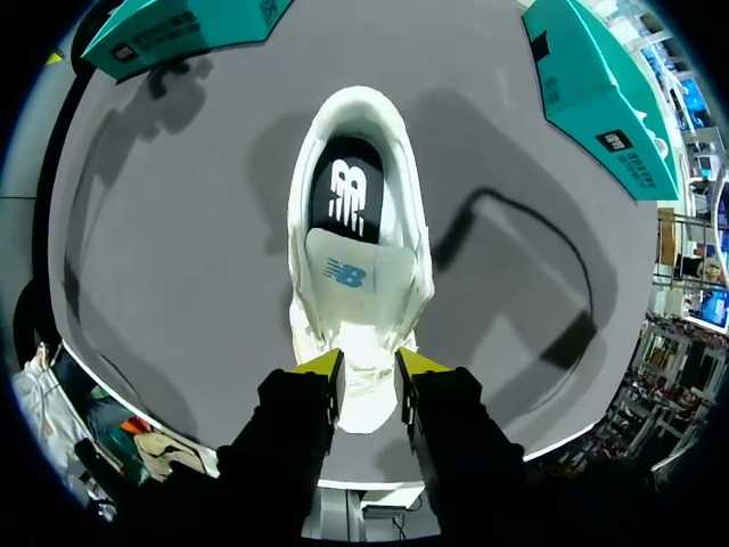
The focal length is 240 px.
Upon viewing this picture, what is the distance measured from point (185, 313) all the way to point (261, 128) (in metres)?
0.229

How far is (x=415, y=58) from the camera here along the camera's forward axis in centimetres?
21.2

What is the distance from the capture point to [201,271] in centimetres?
21.9

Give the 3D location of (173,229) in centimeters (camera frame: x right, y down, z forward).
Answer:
(-22.7, -3.8, 21.0)

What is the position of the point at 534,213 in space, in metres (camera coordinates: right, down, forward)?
(0.205, -0.061, 0.245)

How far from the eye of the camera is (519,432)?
294 millimetres

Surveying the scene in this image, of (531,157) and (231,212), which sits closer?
(231,212)

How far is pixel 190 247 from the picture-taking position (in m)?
0.215

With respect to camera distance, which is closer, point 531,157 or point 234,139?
point 234,139

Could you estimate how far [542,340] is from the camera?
268mm

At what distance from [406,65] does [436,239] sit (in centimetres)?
21.2

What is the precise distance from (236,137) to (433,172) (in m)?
0.215

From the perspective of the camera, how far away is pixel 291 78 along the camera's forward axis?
0.203 metres

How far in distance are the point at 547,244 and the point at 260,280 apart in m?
0.344

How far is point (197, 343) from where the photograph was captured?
22.6 centimetres

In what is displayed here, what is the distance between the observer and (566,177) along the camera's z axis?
0.805ft

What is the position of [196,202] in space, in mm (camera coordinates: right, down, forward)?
(-190, -67, 210)

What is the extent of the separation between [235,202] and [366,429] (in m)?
0.259

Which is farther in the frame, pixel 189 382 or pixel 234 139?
pixel 189 382

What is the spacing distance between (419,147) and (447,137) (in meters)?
0.036

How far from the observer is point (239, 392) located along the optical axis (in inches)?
9.36
